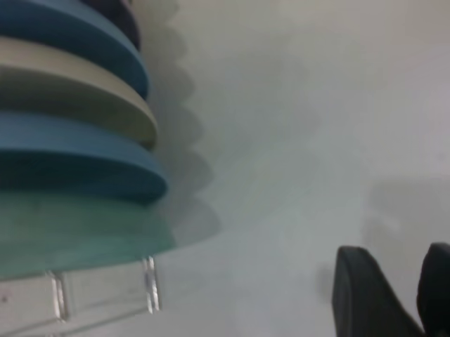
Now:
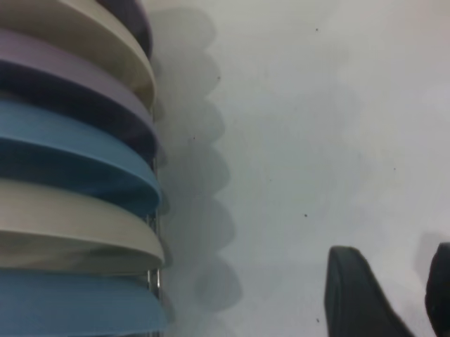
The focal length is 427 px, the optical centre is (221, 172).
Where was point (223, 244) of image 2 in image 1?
[196, 147]
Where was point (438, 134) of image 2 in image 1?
[354, 52]
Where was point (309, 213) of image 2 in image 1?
[265, 116]
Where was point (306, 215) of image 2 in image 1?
[263, 118]
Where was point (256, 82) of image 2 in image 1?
[216, 18]
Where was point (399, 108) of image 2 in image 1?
[327, 35]
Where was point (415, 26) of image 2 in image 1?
out of view
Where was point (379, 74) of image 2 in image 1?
[312, 10]
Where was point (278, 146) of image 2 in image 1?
[238, 67]
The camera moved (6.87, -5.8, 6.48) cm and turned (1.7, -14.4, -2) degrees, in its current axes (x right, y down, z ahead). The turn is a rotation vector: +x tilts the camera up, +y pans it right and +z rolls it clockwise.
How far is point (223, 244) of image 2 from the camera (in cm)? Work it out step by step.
Match in image 1: (196, 147)
Lens distortion: small
Without the rotation = (196, 147) rotated by (-1.7, 14.4, 2) degrees = (305, 160)
Shift in y = 160 - 244 = -84 px
Pixels from centre = 160 - 172 = -12 px
Depth = (focal length × move down - pixels from centre × move ahead) / shift = (427 × (-5.8) - (-12) × 6.48) / (-84) = (-2476.6 - (-77.76)) / (-84) = -2398.84 / (-84) = 28.6 cm
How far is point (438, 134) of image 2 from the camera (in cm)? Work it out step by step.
Match in image 1: (354, 52)
Lens distortion: small
Without the rotation = (354, 52) rotated by (-1.7, 14.4, 2) degrees = (488, 59)
Shift in y = 59 - 134 = -75 px
Pixels from centre = 59 - 172 = -113 px
Depth = (focal length × move down - pixels from centre × move ahead) / shift = (427 × (-5.8) - (-113) × 6.48) / (-75) = (-2476.6 - (-732.24)) / (-75) = -1744.36 / (-75) = 23.3 cm
